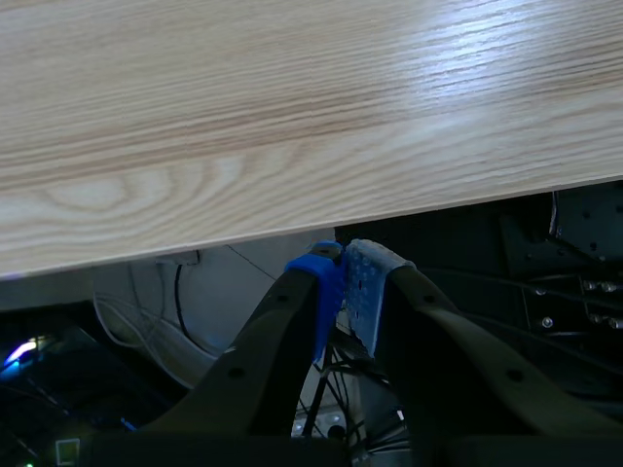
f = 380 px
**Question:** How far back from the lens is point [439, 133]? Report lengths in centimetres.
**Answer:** 15.5 centimetres.

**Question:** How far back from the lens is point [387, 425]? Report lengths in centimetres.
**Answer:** 36.6 centimetres.

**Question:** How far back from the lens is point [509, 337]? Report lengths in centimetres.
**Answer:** 35.5 centimetres.

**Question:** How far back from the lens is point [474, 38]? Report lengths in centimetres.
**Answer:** 15.7 centimetres.

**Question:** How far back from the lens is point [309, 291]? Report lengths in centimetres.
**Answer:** 9.6 centimetres.

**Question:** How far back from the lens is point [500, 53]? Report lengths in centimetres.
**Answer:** 15.5 centimetres.

